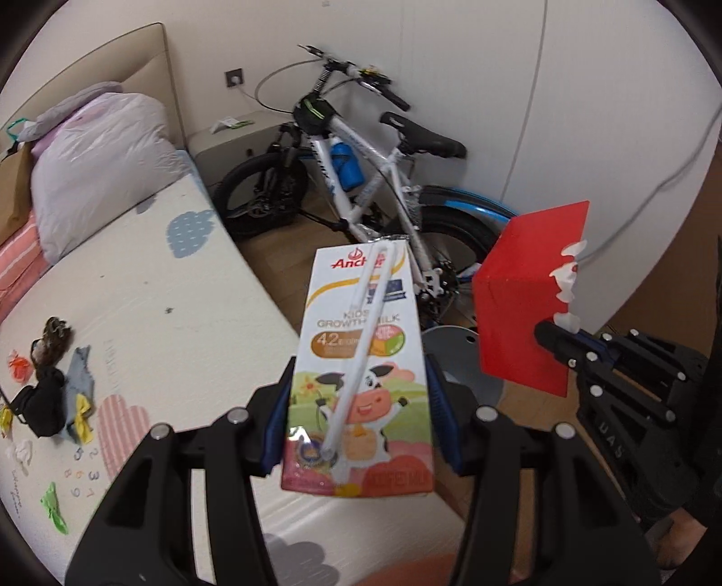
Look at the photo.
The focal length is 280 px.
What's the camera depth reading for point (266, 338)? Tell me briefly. 30.3 cm from the camera.
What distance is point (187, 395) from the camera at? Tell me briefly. 25.4 cm or so.
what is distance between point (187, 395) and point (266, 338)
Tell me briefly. It comes to 12.0 cm.
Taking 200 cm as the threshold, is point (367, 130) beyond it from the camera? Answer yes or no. No
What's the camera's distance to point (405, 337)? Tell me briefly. The depth is 10.2 cm.
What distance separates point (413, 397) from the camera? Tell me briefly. Somewhere near 8.7 cm.
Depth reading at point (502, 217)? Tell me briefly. I'd say 53.3 cm.
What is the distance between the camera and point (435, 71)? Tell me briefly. It's roughly 51.2 cm from the lens.
